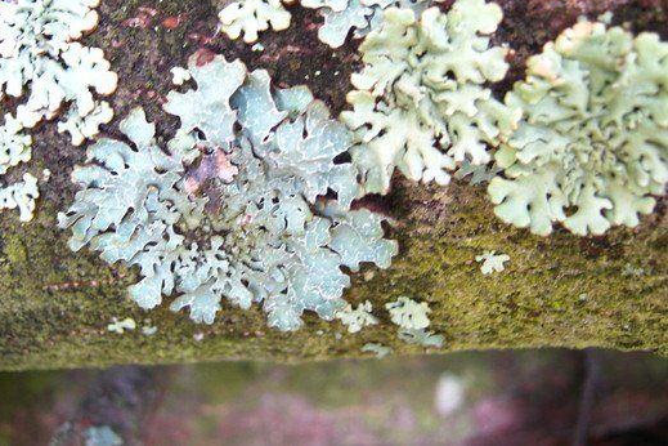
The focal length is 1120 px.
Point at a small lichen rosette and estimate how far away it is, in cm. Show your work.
Position in the image: (229, 201)
Opposite edges: (75, 178), (394, 242)
Apparent size = sqrt((394 - 75)^2 + (242 - 178)^2) = 325 px
Actual size: about 4.6 cm
Depth = focal length * actual size / apparent size = 1120 * 4.6 / 325 = 15.9 cm
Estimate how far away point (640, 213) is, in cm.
15.0
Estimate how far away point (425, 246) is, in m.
0.162
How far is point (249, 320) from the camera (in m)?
0.175
